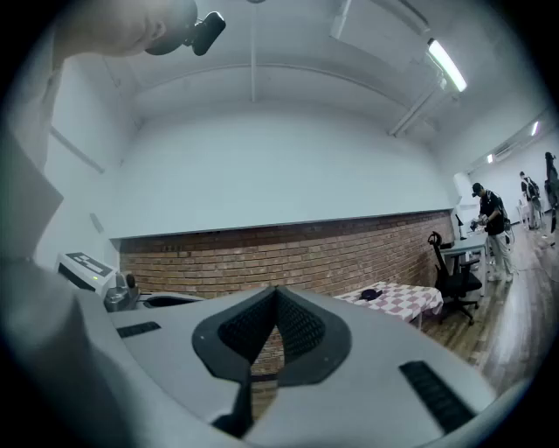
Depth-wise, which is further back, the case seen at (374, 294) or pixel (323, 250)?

Pixel (323, 250) is more distant.

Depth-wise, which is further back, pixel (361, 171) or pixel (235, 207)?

Pixel (361, 171) is more distant.

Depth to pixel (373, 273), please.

Somewhere near 1.124 meters.

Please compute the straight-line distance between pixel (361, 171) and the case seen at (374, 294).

approx 1.181 meters

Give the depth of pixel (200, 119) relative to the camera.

Estimated at 1.156 meters.

